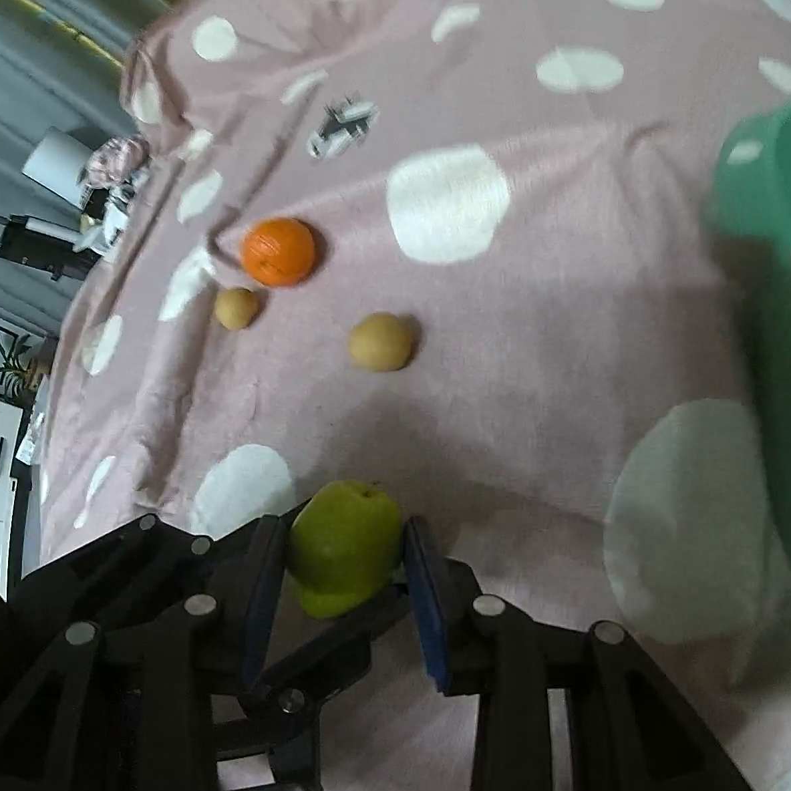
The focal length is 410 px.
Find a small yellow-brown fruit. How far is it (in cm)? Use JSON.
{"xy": [380, 343], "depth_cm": 16.8}
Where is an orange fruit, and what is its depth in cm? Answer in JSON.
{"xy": [280, 246], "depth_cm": 20.9}
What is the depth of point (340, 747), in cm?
13.2
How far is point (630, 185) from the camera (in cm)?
11.2
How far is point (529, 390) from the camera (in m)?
0.143
